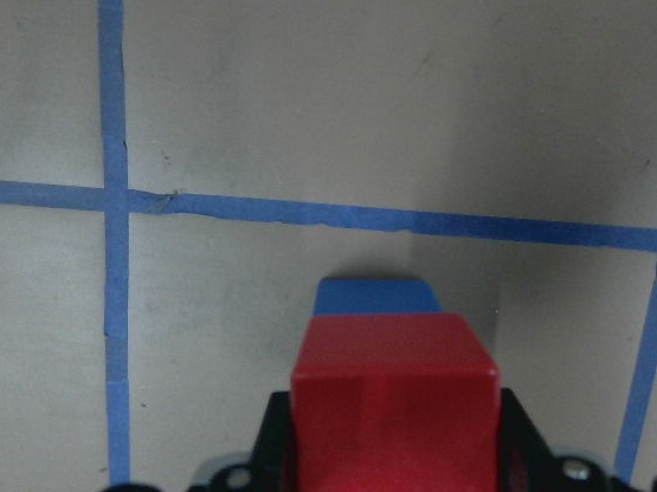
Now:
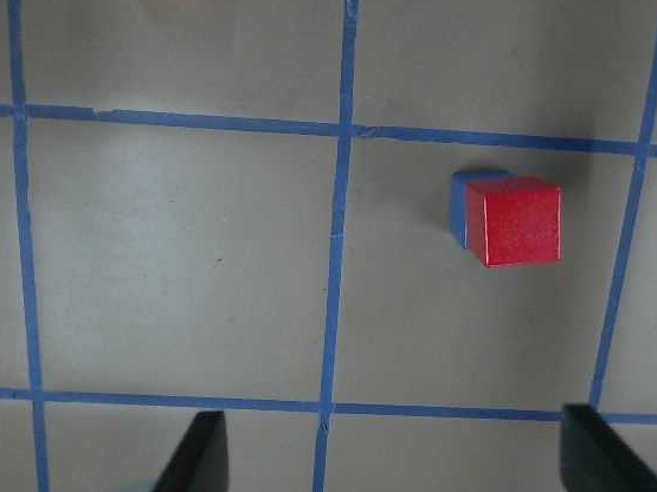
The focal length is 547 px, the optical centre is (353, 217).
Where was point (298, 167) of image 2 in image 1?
[37, 264]
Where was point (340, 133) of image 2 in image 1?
[107, 204]
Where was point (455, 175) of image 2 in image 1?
[325, 283]
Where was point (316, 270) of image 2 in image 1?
[86, 438]
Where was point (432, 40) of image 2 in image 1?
[270, 36]
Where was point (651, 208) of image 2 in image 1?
out of view
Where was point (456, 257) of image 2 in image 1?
hidden
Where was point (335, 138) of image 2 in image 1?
[99, 214]
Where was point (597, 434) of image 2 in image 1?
on the gripper
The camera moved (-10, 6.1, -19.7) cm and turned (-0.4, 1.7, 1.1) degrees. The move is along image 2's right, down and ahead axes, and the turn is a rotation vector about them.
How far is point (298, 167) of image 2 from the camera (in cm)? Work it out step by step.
Same point in image 1: (37, 264)
Lens distortion: small
Without the rotation = (37, 264) rotated by (0.4, -1.7, -1.1) degrees = (16, 267)
Parallax in x = 16 - 298 = -282 px
Pixels from centre = 16 - 353 = -337 px
Depth = (focal length × move right - pixels from centre × move ahead) / parallax = (547 × (-10) - (-337) × (-19.7)) / (-282) = (-5470 - 6638.9) / (-282) = -12108.9 / (-282) = 42.9 cm
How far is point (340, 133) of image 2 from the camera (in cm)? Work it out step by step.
Same point in image 1: (107, 204)
Lens distortion: small
Without the rotation = (107, 204) rotated by (0.4, -1.7, -1.1) degrees = (87, 205)
Parallax in x = 87 - 340 = -253 px
Pixels from centre = 87 - 353 = -266 px
Depth = (focal length × move right - pixels from centre × move ahead) / parallax = (547 × (-10) - (-266) × (-19.7)) / (-253) = (-5470 - 5240.2) / (-253) = -10710.2 / (-253) = 42.3 cm
